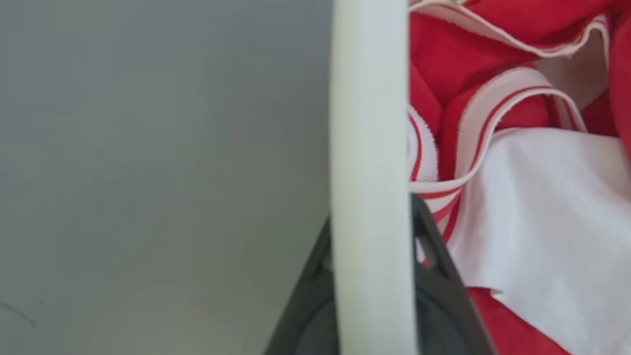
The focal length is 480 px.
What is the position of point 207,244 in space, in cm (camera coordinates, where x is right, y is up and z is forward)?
(-4.7, -3.0, 21.6)

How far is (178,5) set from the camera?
0.221m

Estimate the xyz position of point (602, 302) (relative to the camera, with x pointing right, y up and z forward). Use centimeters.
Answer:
(9.3, -4.1, 14.4)

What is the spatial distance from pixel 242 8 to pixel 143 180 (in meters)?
0.090

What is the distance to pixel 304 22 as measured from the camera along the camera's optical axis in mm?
223

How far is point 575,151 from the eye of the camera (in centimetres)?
15.0

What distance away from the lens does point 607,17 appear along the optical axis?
162mm

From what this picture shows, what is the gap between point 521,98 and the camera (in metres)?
0.157

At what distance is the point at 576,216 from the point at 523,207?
0.055 ft

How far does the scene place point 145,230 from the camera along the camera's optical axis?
0.705 feet

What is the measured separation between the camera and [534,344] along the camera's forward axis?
15.3cm

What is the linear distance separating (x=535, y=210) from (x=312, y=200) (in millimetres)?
99

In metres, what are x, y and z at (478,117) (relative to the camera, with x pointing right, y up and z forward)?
(0.056, 0.021, 0.157)

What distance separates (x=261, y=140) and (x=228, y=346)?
9.3 centimetres

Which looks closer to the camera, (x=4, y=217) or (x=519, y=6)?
(x=519, y=6)

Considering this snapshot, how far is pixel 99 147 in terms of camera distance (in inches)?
8.52

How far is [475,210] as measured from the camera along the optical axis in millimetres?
158

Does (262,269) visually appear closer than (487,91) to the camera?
No

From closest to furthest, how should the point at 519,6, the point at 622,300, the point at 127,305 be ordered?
the point at 622,300 < the point at 519,6 < the point at 127,305

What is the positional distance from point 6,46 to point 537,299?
24.1cm

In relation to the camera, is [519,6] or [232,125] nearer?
[519,6]

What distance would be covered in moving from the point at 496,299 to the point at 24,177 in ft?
0.657

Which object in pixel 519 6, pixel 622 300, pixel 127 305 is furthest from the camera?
pixel 127 305
